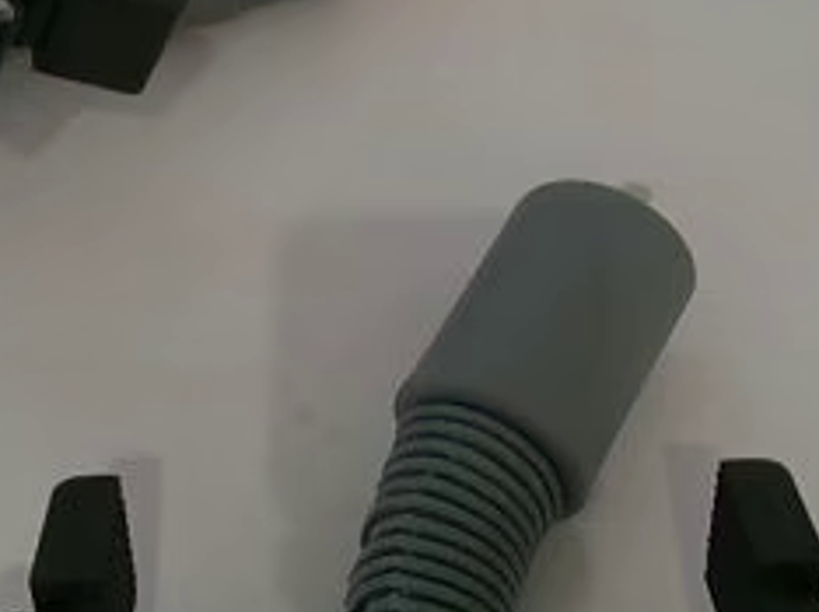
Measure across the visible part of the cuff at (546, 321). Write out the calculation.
Physical size ≈ 2.6 cm
Edges: (471, 280), (650, 377)
Apparent size = √((650 - 471)² + (377 - 280)²) = 204 px
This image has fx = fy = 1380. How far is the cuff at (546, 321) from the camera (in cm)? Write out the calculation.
Distance = focal length · physical size / apparent size = 1380 · 2.6 / 204 = 17.6 cm
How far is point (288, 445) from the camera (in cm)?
20.4
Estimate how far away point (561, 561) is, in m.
0.192
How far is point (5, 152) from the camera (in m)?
0.235
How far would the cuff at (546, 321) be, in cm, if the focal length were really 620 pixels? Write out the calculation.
Distance = focal length · physical size / apparent size = 620 · 2.6 / 204 = 7.9 cm
